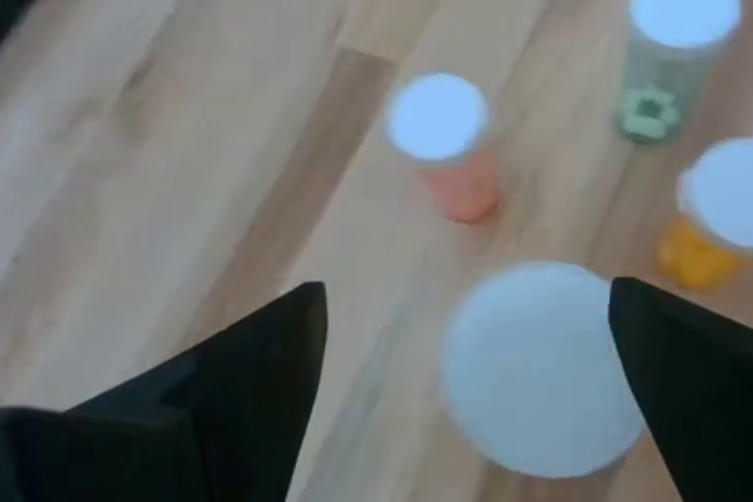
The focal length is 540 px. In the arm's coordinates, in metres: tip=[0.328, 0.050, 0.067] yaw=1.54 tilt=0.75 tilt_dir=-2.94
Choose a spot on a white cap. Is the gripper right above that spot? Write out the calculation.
White cap: pixel (750, 195)
Going straight down, the gripper lands at: (472, 314)
Offset right in the picture ≈ 0.063 m
Offset up in the picture ≈ 0.024 m
Picture right, in the arm's axes = (cos(yaw), sin(yaw)) = (cos(1.54), sin(1.54)) = (0.031, 1.000)
Picture up, in the arm's axes = (-sin(yaw), cos(yaw)) = (-1.000, 0.031)
Move = offset right * picture right + offset up * picture up = 0.063 * (0.031, 1.000) + 0.024 * (-1.000, 0.031) = (-0.022, 0.064) m
New position = tip + move = (0.328, 0.050) + (-0.022, 0.064) = (0.306, 0.114) m
Distance to move = sqrt((-0.022)^2 + 0.064^2) = 0.068 m
Lined up (within 0.02 m)? 0.068 >= 0.02, so no
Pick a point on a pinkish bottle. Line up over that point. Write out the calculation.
Pinkish bottle: pixel (438, 124)
Going straight down, the gripper lands at: (472, 314)
Offset right in the picture ≈ -0.008 m
Offset up in the picture ≈ 0.052 m
Picture right, in the arm's axes = (cos(yaw), sin(yaw)) = (cos(1.54), sin(1.54)) = (0.031, 1.000)
Picture up, in the arm's axes = (-sin(yaw), cos(yaw)) = (-1.000, 0.031)
Move = offset right * picture right + offset up * picture up = -0.008 * (0.031, 1.000) + 0.052 * (-1.000, 0.031) = (-0.052, -0.006) m
New position = tip + move = (0.328, 0.050) + (-0.052, -0.006) = (0.276, 0.044) m
Distance to move = sqrt((-0.052)^2 + (-0.006)^2) = 0.052 m
Lined up to begin with (within 0.02 m)? 0.052 >= 0.02, so no
